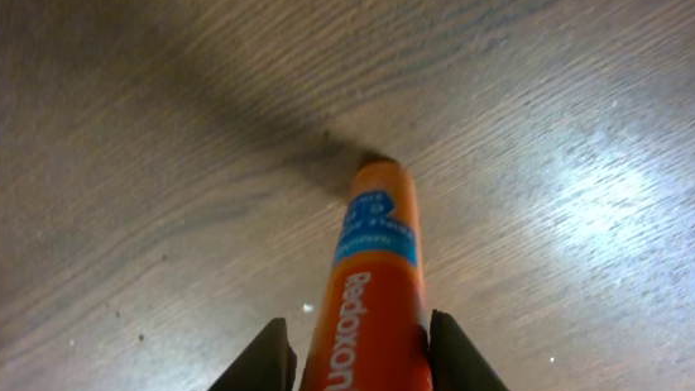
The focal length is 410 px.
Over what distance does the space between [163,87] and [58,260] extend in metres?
0.11

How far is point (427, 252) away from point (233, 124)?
0.340 ft

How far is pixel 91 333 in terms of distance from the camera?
0.708ft

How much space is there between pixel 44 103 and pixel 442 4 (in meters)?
0.16

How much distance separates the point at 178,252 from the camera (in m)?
0.19

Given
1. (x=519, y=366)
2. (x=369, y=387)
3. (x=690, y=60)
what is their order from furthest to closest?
1. (x=519, y=366)
2. (x=690, y=60)
3. (x=369, y=387)

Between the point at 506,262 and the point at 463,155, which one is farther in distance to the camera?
the point at 506,262

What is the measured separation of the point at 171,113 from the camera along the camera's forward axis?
0.542 feet

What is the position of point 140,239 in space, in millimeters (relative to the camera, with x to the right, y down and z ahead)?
(-97, 21, 191)

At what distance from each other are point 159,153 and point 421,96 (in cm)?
11.2

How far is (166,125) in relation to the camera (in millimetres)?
168

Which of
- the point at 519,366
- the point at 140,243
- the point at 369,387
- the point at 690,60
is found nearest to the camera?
the point at 369,387

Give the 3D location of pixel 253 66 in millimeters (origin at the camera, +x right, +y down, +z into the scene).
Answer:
(-36, -50, 157)

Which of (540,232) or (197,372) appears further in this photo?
(197,372)

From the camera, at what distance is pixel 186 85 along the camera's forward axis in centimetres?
16.0

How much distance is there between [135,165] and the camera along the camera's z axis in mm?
175

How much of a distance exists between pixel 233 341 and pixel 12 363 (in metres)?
0.13

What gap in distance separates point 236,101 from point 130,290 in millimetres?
114

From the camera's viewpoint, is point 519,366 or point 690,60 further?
point 519,366

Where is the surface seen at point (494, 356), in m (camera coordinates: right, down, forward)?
(0.078, 0.085, 0.219)

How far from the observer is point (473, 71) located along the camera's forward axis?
0.515 feet

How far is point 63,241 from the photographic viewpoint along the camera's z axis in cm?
19.2

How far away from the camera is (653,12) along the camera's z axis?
0.15m
